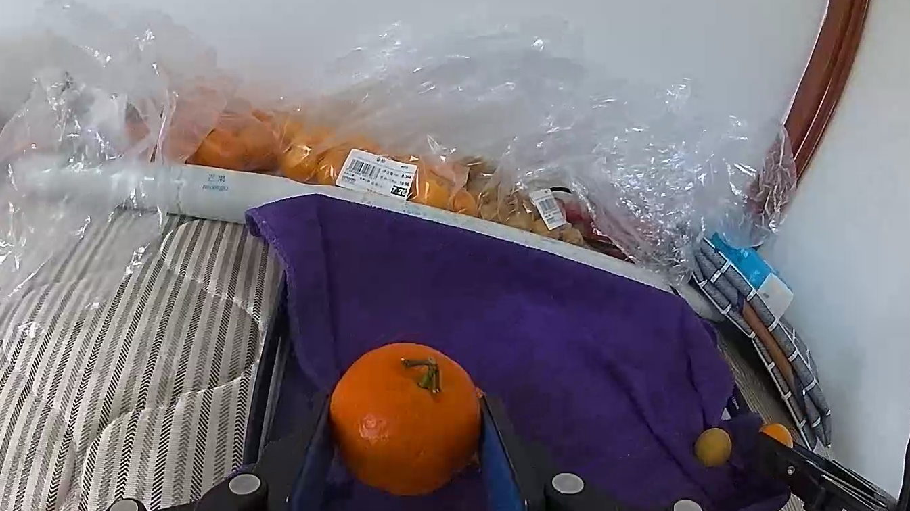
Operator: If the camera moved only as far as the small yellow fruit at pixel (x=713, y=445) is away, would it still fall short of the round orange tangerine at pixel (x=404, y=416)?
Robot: no
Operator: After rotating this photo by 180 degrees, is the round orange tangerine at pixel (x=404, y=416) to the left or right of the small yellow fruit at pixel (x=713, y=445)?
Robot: right
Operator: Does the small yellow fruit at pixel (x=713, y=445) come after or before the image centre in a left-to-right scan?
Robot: after
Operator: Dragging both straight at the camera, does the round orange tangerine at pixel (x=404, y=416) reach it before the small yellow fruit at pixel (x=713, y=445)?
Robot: yes
